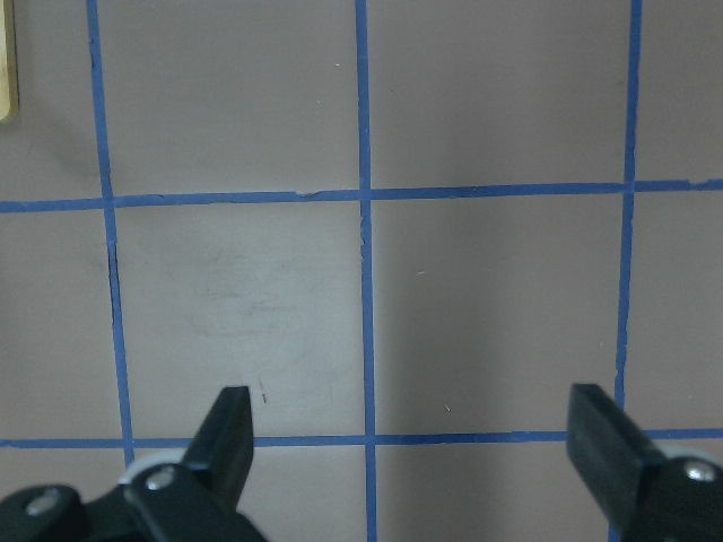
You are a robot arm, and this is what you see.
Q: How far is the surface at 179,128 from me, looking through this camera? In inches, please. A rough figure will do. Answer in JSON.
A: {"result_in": 19}
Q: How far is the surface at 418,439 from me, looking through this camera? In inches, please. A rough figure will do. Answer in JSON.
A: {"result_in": 20}
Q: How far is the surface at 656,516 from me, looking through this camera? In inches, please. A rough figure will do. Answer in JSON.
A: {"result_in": 3}
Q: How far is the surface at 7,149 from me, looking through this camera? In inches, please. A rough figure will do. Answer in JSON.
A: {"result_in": 19}
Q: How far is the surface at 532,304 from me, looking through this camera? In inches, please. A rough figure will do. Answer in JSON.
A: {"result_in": 19}
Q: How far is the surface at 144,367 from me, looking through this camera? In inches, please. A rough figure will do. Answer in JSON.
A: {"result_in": 20}
